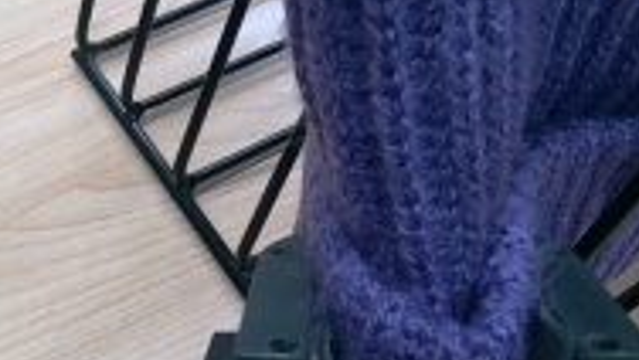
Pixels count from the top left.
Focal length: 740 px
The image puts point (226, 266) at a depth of nineteen centimetres.
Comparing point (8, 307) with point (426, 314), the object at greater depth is point (8, 307).
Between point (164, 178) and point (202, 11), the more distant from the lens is point (202, 11).
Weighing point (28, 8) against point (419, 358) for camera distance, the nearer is point (419, 358).
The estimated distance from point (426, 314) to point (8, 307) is fourteen centimetres.
